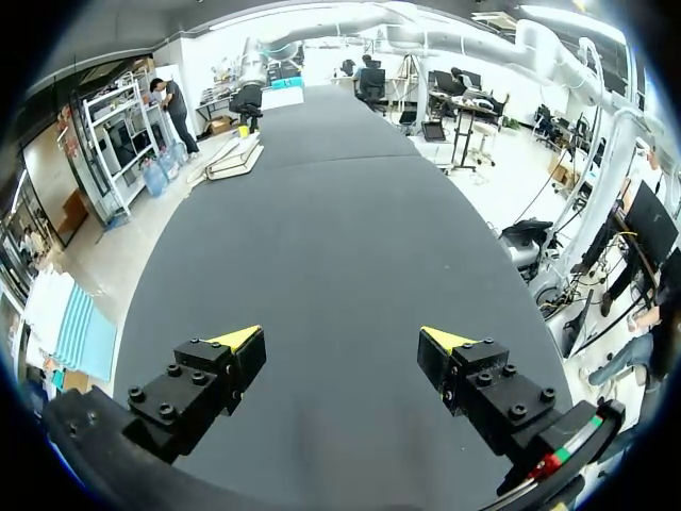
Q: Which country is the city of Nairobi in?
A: Kenya
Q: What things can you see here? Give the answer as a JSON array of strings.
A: ["gripper jaws with yellow tips", "long dark grey table", "white metal shelf", "large water bottles", "people", "office chairs", "desks", "monitors", "cardboard boxes", "cables"]
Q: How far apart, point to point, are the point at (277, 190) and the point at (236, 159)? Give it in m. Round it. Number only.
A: 0.20
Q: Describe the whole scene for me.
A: A fisheye view looks along a long dark grey table, with two black gripper jaws at the near end. Around it is a busy, bright office or workshop with desks, chairs, monitors and cables. A person stands near a white shelf on the left, and other people are partly visible on the right.
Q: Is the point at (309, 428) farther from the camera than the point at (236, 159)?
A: No.
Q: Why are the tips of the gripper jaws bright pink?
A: They aren't pink; they're yellow.
